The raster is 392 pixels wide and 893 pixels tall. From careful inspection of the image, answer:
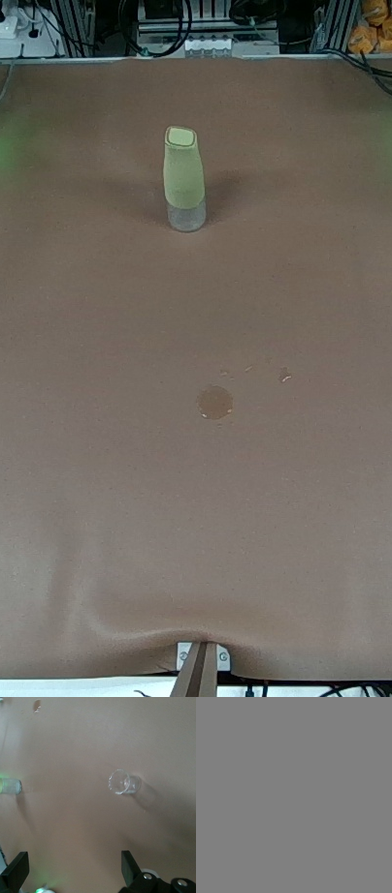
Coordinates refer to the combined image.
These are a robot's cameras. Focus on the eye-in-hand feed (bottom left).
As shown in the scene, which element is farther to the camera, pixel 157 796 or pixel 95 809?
pixel 95 809

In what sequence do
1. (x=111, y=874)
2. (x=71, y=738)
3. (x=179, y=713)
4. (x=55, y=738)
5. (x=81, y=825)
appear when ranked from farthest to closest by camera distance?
(x=55, y=738) → (x=71, y=738) → (x=81, y=825) → (x=111, y=874) → (x=179, y=713)

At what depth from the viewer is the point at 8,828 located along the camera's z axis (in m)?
0.81

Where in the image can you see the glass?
(123, 782)

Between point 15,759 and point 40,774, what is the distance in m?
0.26

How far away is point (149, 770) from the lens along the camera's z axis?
352mm

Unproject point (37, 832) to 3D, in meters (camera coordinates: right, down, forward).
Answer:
(-0.251, 0.156, 0.630)

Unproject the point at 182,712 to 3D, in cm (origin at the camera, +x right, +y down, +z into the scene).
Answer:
(16.2, -15.8, 31.4)

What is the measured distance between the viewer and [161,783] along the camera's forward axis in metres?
0.34

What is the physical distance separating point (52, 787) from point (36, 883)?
16.06 inches

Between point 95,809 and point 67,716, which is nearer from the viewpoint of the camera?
point 95,809

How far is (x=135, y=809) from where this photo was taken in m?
0.37

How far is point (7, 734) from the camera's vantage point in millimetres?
860

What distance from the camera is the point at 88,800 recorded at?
18.05 inches

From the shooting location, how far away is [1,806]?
2.898 feet

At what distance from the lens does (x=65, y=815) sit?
0.52 metres

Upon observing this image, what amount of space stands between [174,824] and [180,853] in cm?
5.6

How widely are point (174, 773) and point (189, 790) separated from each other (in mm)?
42
